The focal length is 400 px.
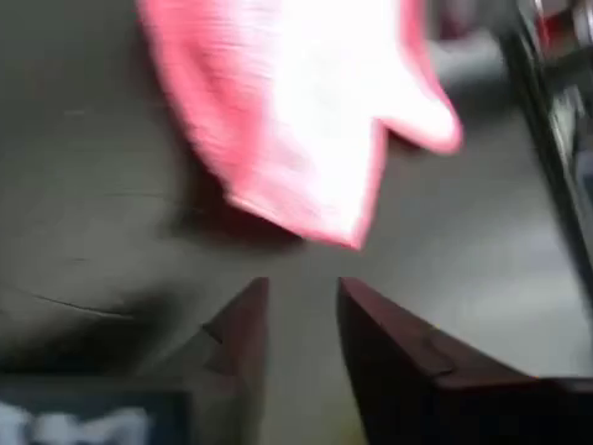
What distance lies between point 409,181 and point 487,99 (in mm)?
189

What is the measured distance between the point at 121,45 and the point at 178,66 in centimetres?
1.8

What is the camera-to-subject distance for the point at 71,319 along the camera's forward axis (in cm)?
9.4

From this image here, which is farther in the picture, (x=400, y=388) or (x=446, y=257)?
(x=446, y=257)

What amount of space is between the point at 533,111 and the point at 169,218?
467 millimetres

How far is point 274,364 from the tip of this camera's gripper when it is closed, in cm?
4.4

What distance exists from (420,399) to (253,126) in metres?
0.10

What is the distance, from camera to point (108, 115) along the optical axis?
0.11 meters

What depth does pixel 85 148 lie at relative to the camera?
103 mm

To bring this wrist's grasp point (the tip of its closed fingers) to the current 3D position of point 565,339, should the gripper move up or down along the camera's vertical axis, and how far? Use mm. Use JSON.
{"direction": "down", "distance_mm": 99}

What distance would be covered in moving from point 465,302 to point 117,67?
24.0 centimetres

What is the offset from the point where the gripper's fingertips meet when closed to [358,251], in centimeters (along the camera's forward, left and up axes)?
(7.8, -2.7, 0.6)

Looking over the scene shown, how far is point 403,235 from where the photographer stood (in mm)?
220

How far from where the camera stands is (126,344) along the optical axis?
0.10 m

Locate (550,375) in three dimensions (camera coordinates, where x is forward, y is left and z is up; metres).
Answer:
(0.370, -0.223, -0.135)

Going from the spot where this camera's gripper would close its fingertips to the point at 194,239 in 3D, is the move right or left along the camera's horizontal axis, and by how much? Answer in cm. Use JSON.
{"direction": "left", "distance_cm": 3.4}

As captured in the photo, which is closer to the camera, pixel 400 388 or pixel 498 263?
pixel 400 388

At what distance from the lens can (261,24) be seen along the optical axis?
13.0cm

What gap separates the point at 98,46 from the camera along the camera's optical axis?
11.0 centimetres

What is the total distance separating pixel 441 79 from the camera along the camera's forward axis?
0.30 metres

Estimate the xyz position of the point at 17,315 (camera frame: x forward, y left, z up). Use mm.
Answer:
(86, 64, -21)

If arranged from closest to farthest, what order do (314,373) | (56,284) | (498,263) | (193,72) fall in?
(56,284), (193,72), (314,373), (498,263)

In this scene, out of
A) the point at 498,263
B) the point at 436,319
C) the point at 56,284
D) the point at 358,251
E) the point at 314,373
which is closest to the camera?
the point at 56,284

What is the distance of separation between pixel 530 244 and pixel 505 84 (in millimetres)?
162

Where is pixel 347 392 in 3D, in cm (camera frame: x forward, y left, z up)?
(16.7, -2.1, -7.0)

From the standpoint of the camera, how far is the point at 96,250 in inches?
3.99

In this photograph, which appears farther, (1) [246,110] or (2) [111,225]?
(1) [246,110]
